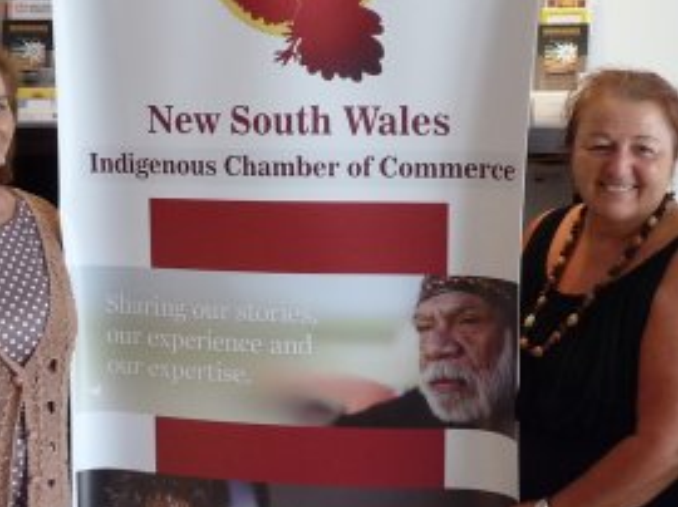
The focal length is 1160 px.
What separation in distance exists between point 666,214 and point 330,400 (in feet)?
1.90

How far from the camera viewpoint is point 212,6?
5.83 feet

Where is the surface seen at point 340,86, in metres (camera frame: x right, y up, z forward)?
(0.00, 0.25, 1.75)

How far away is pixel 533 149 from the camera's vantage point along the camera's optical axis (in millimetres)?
2135

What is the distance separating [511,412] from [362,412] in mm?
230

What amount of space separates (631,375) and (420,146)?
1.49ft

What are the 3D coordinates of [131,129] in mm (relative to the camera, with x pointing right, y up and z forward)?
(-324, 193, 1838)

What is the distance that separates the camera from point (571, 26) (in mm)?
2407

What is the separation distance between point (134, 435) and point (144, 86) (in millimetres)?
558

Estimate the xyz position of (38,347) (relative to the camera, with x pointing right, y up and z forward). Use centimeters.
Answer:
(-46, -15, 178)

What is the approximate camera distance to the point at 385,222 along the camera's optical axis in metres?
1.76

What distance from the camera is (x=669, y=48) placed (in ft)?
8.30

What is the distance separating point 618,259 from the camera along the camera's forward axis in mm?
1695

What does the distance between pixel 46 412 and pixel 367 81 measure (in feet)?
2.32

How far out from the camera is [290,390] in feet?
5.97

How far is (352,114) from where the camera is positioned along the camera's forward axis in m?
1.75

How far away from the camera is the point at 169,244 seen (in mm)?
1838

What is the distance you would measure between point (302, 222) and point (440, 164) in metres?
0.23
